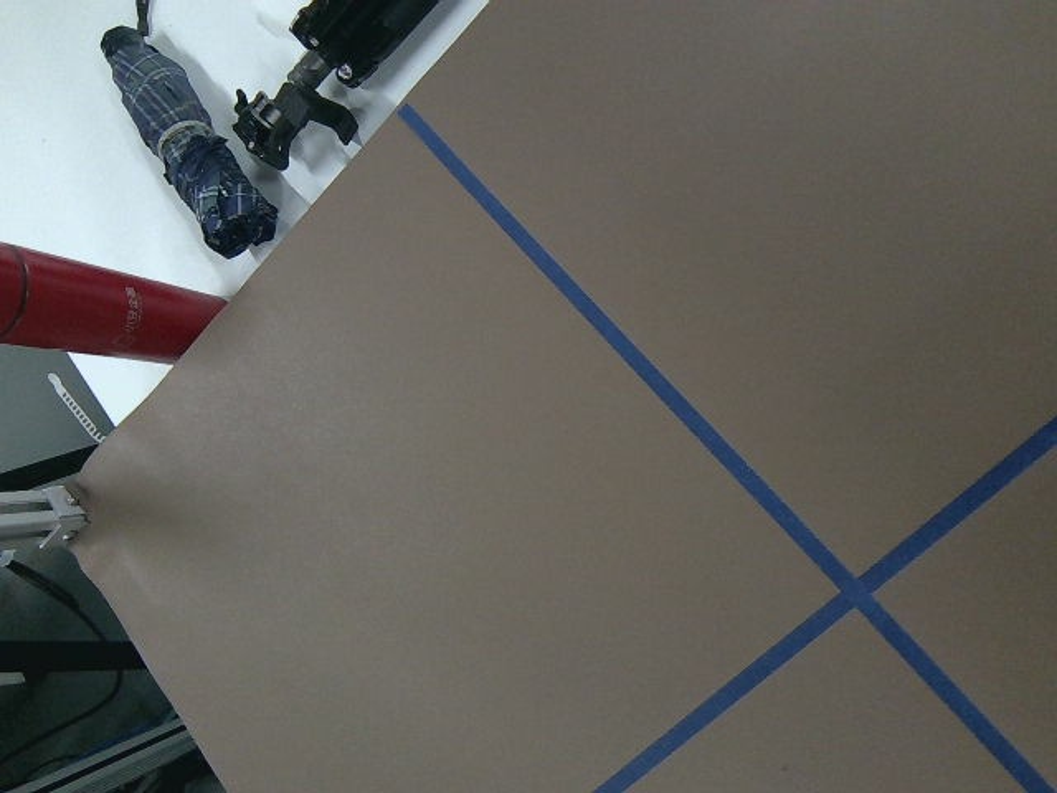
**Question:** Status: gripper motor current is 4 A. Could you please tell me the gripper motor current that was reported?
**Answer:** 4 A.

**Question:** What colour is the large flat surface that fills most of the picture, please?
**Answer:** Brown.

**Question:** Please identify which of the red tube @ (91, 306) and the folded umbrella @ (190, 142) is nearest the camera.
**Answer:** That would be the red tube.

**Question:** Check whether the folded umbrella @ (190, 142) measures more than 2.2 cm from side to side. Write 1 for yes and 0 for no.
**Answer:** 1

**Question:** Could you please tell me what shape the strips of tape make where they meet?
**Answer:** They cross each other to form an X shape.

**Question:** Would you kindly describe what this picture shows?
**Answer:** A large brown surface marked with two crossing strips of blue tape, with a folded plaid umbrella, a red cylindrical object and a black mechanical device beside it on a white surface.

